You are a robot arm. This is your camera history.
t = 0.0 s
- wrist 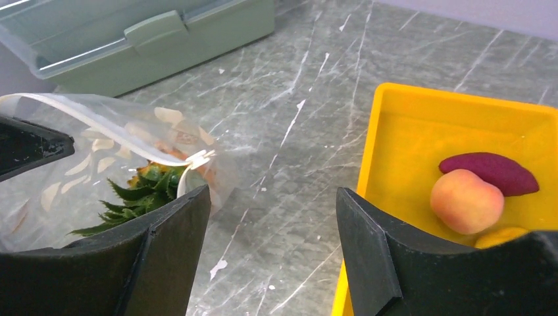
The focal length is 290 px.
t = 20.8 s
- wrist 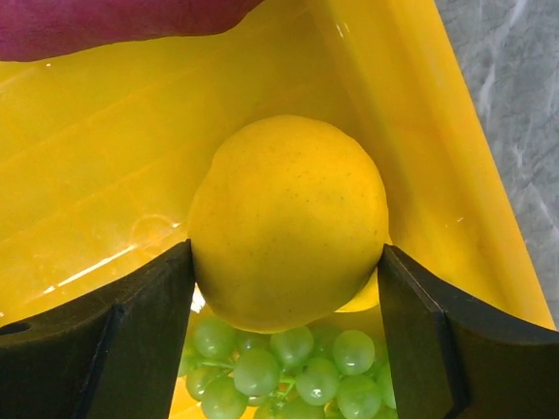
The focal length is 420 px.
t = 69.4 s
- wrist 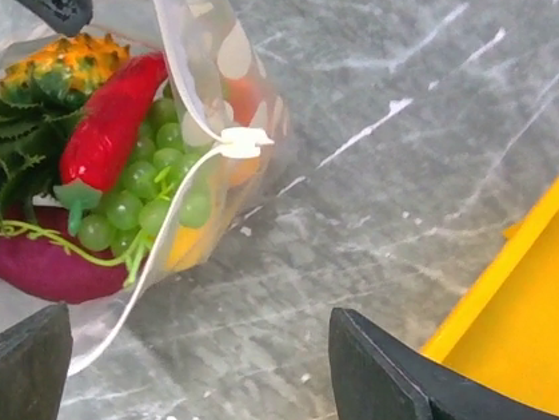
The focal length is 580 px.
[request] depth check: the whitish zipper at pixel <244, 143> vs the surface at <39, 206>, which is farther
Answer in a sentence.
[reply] The surface at <39, 206> is farther.
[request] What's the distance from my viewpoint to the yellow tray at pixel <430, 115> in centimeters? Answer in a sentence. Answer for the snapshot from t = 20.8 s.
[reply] That's 12.0 cm.
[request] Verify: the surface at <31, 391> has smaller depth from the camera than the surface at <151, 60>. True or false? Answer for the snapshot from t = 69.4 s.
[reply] True
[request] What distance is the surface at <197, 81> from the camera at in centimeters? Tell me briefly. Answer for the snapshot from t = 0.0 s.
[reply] About 55.5 cm.
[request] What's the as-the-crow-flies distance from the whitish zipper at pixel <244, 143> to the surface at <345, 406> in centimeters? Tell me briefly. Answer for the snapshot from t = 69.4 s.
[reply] Best guess: 12.8 cm.
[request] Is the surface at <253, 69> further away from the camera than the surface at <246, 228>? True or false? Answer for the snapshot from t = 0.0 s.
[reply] True
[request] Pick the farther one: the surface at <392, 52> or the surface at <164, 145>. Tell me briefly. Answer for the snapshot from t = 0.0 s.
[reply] The surface at <392, 52>.
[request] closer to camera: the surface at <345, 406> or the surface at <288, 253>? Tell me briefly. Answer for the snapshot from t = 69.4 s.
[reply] Looks like the surface at <345, 406>.
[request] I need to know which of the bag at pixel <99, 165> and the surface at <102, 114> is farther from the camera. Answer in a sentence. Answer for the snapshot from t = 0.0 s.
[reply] The farther one is the bag at pixel <99, 165>.
